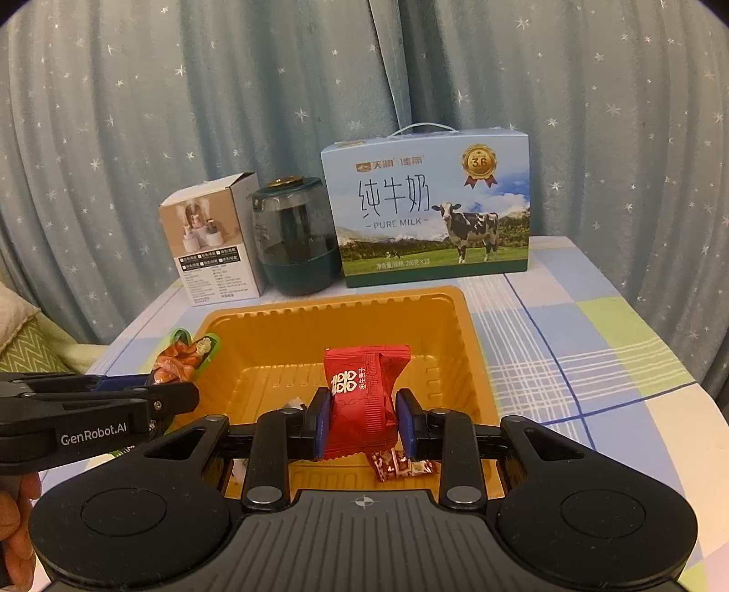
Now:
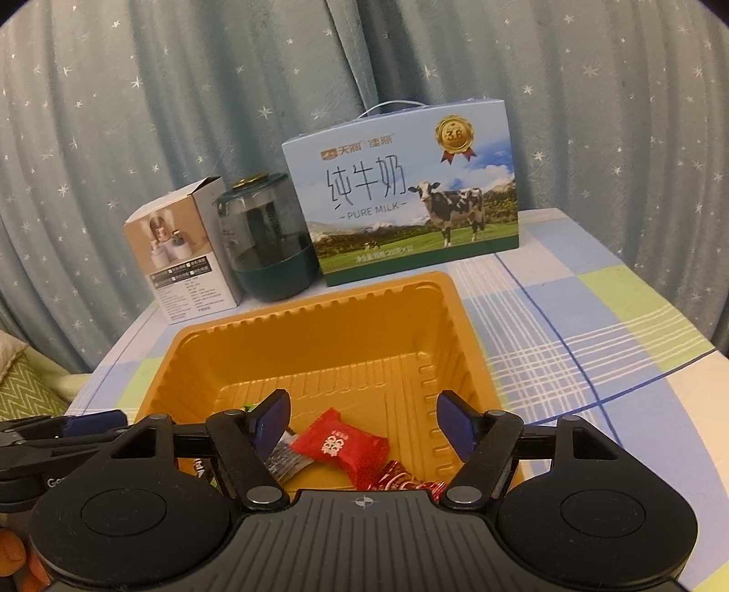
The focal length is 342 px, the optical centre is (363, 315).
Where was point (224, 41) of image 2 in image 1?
[270, 42]
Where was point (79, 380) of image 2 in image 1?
[87, 350]
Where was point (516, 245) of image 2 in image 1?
[524, 268]
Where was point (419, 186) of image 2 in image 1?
[442, 205]
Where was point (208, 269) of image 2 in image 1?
[237, 259]
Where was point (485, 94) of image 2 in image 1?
[511, 123]
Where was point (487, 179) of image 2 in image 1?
[504, 206]
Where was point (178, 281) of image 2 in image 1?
[206, 266]
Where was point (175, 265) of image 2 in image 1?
[205, 251]
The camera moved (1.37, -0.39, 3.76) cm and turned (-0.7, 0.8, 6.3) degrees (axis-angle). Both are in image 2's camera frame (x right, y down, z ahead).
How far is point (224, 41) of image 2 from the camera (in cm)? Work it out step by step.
In image 1: (270, 42)
Lens distortion: too large to triangulate
Depth ≈ 45.5 cm
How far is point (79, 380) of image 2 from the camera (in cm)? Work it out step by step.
In image 1: (87, 350)
Lens distortion: too large to triangulate
Depth ≈ 77.1 cm
